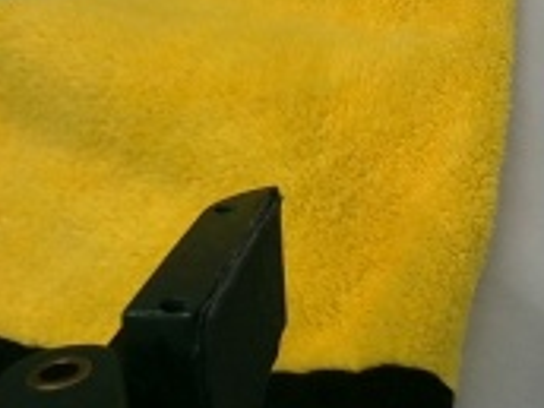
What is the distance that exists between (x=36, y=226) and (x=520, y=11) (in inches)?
5.32

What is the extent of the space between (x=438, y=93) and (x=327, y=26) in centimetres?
3.8

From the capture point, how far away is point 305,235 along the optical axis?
142mm

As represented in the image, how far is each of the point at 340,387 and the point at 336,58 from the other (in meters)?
0.083

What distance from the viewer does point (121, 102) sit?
174 millimetres

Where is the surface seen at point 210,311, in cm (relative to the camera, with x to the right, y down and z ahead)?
(-0.6, 1.0, 7.0)

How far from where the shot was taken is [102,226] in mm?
158

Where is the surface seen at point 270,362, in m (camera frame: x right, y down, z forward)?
(0.000, 0.020, 0.090)

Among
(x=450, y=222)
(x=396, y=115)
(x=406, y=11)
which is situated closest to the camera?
(x=450, y=222)

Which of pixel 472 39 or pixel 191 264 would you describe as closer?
pixel 191 264

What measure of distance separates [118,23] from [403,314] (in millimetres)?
109

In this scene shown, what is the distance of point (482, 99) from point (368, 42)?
33 millimetres

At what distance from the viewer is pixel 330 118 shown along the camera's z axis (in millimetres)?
161

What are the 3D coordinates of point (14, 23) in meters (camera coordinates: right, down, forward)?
(-0.061, -0.044, 0.180)

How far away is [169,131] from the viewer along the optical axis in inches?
6.72

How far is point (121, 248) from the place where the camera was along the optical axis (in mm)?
152

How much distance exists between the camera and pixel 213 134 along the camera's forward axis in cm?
16.8

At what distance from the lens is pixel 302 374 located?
0.122m

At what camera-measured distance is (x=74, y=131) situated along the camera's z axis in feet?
0.582

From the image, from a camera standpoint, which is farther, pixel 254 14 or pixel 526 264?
pixel 254 14

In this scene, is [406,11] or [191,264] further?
[406,11]

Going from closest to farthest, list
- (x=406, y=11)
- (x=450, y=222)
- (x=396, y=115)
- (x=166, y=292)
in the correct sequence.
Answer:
(x=166, y=292), (x=450, y=222), (x=396, y=115), (x=406, y=11)

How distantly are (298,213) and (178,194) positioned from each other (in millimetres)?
31
